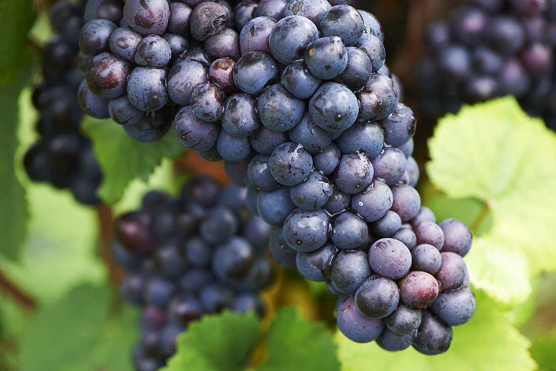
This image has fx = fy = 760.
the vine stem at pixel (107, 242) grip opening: 0.006 m
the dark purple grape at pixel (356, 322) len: 0.014 m
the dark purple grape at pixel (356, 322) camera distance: 0.207 m
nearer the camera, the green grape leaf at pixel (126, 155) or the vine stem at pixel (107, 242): the green grape leaf
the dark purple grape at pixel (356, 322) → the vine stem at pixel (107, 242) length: 0.174 m
